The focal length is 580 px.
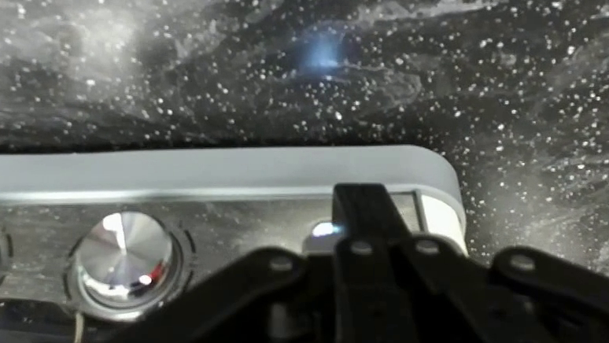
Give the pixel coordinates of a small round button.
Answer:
[317,239]

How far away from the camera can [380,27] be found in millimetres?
173

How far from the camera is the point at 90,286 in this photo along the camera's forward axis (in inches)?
6.45

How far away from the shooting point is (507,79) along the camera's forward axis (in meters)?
0.19

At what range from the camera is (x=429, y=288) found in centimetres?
11.5

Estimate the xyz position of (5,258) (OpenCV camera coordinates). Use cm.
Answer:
(-9.4, 2.7, 17.5)

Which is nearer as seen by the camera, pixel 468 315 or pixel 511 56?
pixel 468 315

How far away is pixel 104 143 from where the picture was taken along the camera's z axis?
20.3cm

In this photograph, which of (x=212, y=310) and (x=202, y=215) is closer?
(x=212, y=310)

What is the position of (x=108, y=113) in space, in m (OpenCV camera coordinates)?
(-0.067, -0.020, 0.192)

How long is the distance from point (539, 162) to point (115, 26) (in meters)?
0.16

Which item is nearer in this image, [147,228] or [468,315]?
[468,315]

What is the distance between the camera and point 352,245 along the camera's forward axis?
5.11 inches

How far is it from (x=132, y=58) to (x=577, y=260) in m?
0.22

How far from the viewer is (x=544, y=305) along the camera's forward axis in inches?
4.62

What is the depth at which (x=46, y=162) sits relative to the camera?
0.19m

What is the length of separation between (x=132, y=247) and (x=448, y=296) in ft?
0.33

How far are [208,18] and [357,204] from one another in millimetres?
69
